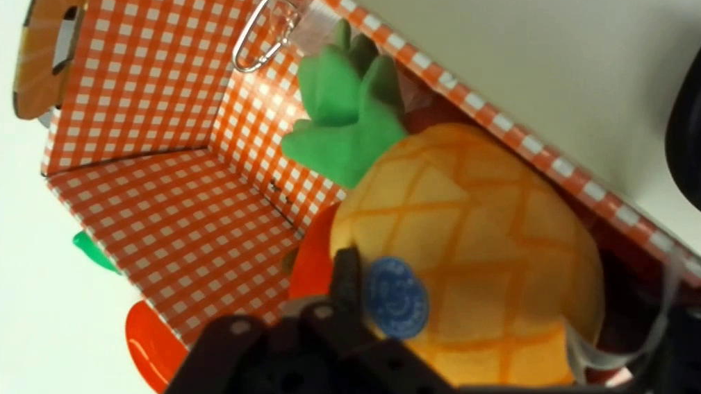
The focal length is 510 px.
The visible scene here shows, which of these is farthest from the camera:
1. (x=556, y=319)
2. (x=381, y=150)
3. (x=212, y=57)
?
(x=212, y=57)

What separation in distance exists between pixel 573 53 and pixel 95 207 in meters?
0.248

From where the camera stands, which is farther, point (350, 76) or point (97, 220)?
point (97, 220)

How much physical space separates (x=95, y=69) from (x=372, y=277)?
0.187m

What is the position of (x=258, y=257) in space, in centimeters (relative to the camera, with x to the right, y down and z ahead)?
(-5.3, 3.5, 29.6)

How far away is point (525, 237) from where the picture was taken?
0.131m

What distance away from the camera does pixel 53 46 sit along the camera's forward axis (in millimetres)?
223

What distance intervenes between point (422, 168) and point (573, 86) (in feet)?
0.377

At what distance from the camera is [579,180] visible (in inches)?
5.13

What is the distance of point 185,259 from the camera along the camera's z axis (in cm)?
27.9

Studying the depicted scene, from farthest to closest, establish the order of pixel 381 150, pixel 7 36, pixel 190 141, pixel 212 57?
1. pixel 7 36
2. pixel 190 141
3. pixel 212 57
4. pixel 381 150

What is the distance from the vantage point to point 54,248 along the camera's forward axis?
0.495m

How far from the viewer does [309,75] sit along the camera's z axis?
0.203 meters

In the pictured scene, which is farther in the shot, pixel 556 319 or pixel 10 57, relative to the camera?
pixel 10 57

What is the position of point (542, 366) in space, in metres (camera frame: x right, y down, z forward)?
(0.047, 0.042, 0.122)

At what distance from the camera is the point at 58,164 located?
0.271 meters

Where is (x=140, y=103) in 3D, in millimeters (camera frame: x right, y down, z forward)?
(-112, -50, 280)

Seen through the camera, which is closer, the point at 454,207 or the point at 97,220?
the point at 454,207

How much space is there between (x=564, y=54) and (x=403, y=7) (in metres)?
0.083

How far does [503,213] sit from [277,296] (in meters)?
0.176

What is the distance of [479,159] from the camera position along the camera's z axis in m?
0.146

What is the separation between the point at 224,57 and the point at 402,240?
202 millimetres

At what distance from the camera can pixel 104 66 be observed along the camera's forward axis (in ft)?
0.823
